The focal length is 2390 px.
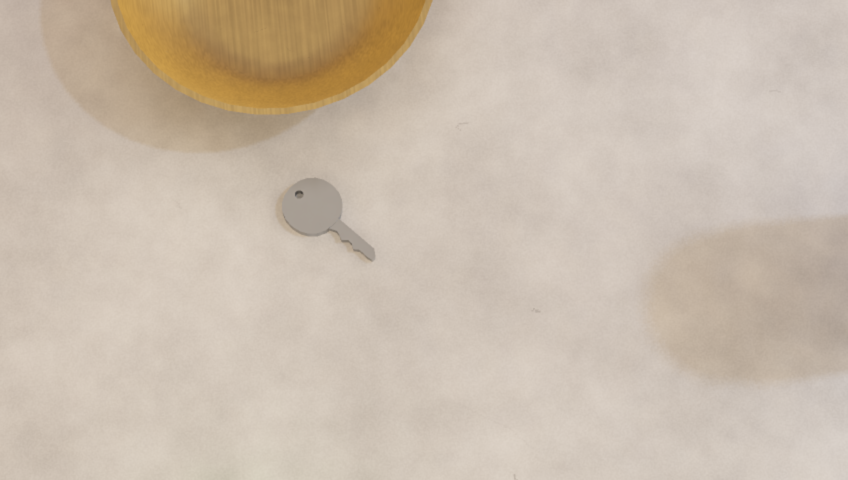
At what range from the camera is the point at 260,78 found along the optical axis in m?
1.078

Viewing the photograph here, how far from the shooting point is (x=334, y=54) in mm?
1083

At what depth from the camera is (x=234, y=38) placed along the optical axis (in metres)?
1.086

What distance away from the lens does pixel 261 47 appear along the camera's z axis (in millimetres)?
1085

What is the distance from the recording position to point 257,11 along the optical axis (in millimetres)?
1091

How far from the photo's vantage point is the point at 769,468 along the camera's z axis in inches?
39.95

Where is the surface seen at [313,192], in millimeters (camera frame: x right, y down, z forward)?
(-49, -21, 1059)

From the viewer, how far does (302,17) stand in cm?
109.0

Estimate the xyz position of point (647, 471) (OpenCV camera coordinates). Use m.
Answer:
(0.095, 0.098, 1.014)

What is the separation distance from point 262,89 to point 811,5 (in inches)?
10.02

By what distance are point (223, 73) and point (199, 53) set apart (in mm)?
15

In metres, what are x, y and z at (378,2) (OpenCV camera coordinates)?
(-0.021, -0.108, 1.087)

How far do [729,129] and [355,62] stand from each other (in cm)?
17.1

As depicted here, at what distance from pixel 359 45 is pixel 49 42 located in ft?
0.466

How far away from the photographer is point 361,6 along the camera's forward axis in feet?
3.582

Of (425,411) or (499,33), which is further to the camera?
(499,33)

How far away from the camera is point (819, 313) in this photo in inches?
40.96

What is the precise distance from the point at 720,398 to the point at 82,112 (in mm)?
312

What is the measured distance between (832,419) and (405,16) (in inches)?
10.18
